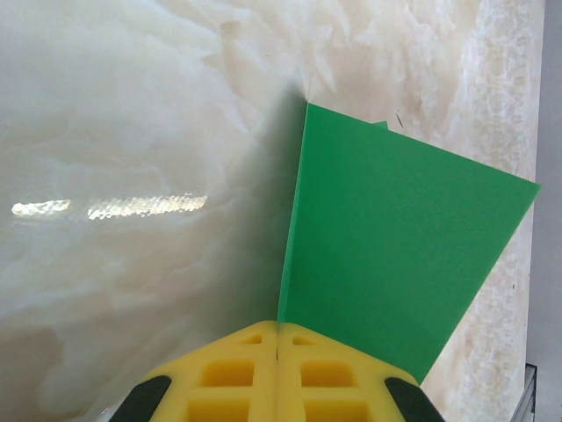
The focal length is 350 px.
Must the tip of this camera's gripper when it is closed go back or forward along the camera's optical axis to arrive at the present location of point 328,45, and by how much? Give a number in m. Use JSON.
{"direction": "forward", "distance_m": 0.044}

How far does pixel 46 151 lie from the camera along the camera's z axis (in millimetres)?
73

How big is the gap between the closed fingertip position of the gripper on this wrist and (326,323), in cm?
1.9

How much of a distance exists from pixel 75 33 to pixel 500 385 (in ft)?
1.634

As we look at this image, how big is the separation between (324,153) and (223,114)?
3.3cm

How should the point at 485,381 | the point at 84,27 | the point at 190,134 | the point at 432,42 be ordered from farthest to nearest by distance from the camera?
1. the point at 485,381
2. the point at 432,42
3. the point at 190,134
4. the point at 84,27

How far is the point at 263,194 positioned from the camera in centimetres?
11.8

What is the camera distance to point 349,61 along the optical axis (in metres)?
0.149

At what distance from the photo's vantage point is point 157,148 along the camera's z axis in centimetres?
9.1

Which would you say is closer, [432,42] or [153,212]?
[153,212]

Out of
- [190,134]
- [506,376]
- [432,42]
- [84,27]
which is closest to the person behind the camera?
[84,27]

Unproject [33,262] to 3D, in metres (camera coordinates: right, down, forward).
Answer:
(-0.052, 0.010, 0.073)

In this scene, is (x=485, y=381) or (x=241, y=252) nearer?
(x=241, y=252)

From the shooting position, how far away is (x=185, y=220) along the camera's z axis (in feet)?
0.322

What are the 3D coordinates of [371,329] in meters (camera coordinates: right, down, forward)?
(0.028, 0.033, 0.100)

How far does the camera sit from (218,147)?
0.104 meters

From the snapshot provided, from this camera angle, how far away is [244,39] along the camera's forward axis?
10.9 cm

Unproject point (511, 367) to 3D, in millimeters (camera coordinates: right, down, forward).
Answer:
(298, 193, 431)

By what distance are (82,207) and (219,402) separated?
0.053 metres

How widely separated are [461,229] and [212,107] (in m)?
0.077

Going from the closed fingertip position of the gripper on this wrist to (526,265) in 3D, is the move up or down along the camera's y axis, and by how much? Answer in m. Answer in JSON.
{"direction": "down", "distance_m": 0.036}

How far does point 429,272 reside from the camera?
0.093 m

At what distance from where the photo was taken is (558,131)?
1.651 feet

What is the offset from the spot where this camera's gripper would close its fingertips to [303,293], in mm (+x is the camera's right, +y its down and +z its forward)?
(8, -9, 15)

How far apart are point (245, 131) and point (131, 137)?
37 mm

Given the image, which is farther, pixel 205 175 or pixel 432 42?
pixel 432 42

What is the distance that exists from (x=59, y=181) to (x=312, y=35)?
4.04 inches
